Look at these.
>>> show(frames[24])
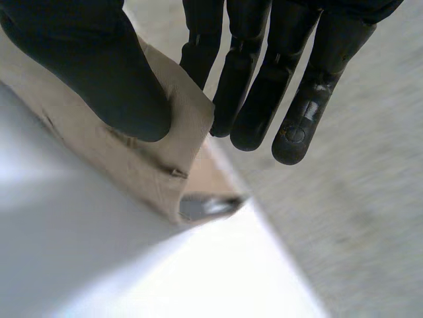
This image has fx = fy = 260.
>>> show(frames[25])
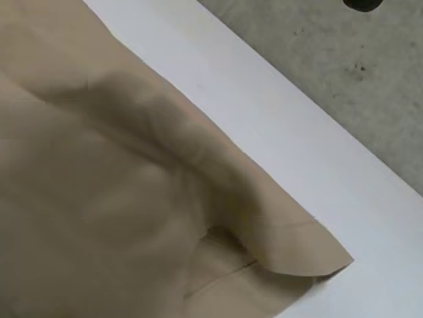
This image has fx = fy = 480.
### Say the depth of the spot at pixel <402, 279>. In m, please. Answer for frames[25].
0.45 m

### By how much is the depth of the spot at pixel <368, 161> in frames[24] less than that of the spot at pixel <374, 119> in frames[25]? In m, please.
0.21 m

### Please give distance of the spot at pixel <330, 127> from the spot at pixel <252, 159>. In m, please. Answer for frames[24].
0.16 m

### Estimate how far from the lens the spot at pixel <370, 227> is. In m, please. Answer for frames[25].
0.49 m

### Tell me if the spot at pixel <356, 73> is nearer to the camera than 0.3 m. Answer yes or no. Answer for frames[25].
no

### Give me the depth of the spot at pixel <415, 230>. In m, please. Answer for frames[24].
0.45 m

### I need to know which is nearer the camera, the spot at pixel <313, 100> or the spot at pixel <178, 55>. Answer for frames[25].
the spot at pixel <178, 55>

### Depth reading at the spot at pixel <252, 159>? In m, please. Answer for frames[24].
0.55 m

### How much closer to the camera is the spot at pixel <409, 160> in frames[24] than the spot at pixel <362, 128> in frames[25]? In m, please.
0.24 m

